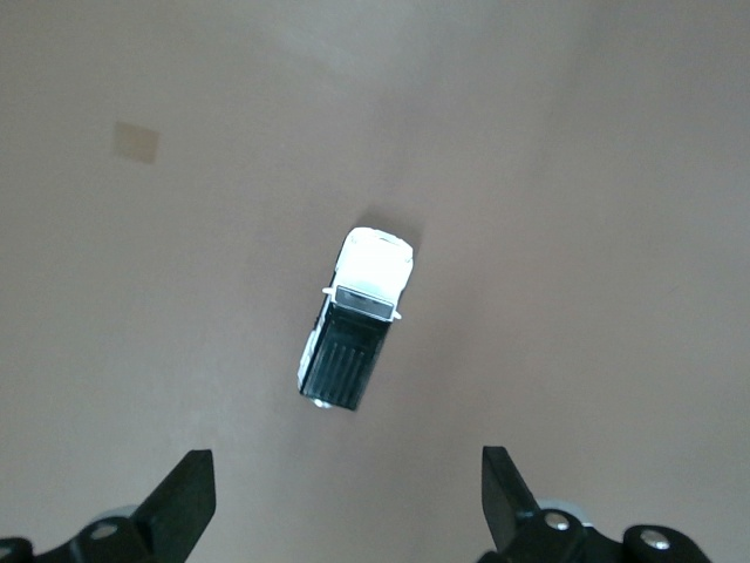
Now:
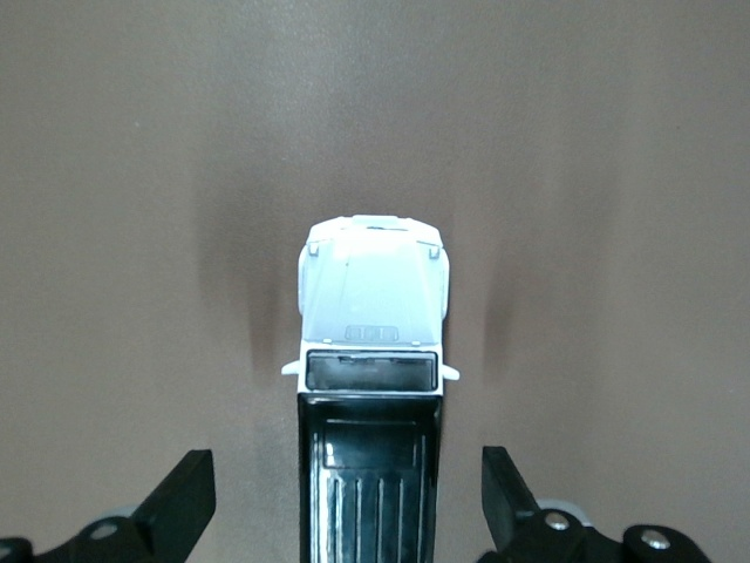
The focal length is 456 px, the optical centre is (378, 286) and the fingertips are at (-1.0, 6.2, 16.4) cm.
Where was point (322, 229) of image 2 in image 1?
[359, 231]
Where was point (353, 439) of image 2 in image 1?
[348, 328]
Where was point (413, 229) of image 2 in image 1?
[401, 245]
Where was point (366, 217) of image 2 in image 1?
[381, 232]
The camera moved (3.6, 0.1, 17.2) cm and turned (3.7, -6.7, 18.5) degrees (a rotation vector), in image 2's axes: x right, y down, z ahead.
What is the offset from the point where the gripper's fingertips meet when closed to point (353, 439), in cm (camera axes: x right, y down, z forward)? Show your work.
Same point in image 1: (348, 328)
Lens distortion: small
Corrected for the turn = (348, 328) rotated by (-3.7, 6.7, -18.5) degrees = (420, 356)
Shift in y = 356 − 439 = -83 px
Pixels from centre = 356 − 286 = 70 px
Depth = (focal length × move down − pixels from centre × move ahead) ÷ shift = (456 × 0.1 − 70 × 17.2) ÷ (-83) = (45.6 − 1204) ÷ (-83) = -1158.4 ÷ (-83) = 14.0 cm
Right of the camera = (x − centre x) × depth ÷ focal length = (353 − 378) × 14.0 ÷ 456 = -0.8 cm
Down from the camera = (y − centre y) × depth ÷ focal length = (439 − 286) × 14.0 ÷ 456 = 4.7 cm
Offset = (right, down, depth) − fingertips = (-0.8, 4.7, 14.0) − (-1.0, 6.2, 16.4) = (0.2, -1.5, -2.4) cm
Would the fingertips close on that exact spot? maybe
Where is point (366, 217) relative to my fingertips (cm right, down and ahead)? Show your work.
Same point in image 1: (381, 232)
Lens distortion: small
Corrected for the turn = (381, 232) rotated by (-3.7, 6.7, -18.5) degrees = (421, 254)
Shift in x = 421 − 366 = 55 px
Pixels from centre = 421 − 378 = 43 px
Depth = (focal length × move right − pixels from centre × move ahead) ÷ shift = (456 × 3.6 − 43 × 17.2) ÷ 55 = (1641.6 − 739.6) ÷ 55 = 902 ÷ 55 = 16.4 cm
Right of the camera = (x − centre x) × depth ÷ focal length = (366 − 378) × 16.4 ÷ 456 = -0.4 cm
Down from the camera = (y − centre y) × depth ÷ focal length = (217 − 286) × 16.4 ÷ 456 = -2.5 cm
Offset = (right, down, depth) − fingertips = (-0.4, -2.5, 16.4) − (-1.0, 6.2, 16.4) = (0.6, -8.7, 0.0) cm
Would the fingertips close on that exact spot? no
